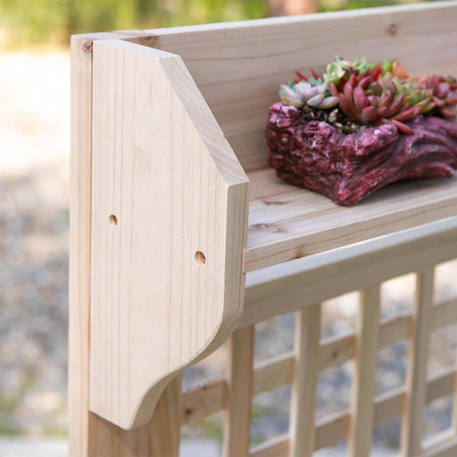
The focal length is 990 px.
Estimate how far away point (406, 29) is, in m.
1.030
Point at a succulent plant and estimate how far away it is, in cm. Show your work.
Position in the image: (307, 95)
Endpoints: (279, 91), (337, 99)
Size in pixels = √((337 - 279)² + (99 - 91)²) = 59 px
Actual size ≈ 5.2 cm
Depth = focal length × actual size / size in pixels = 990 × 5.2 / 59 = 87.3 cm
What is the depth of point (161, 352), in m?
0.815
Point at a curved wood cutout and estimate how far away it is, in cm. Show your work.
Position in the image: (157, 229)
Endpoints: (144, 423), (157, 50)
Size in pixels = √((157 - 144)² + (423 - 50)²) = 373 px
Actual size ≈ 29.6 cm
Depth = focal length × actual size / size in pixels = 990 × 29.6 / 373 = 78.6 cm
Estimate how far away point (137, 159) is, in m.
0.786
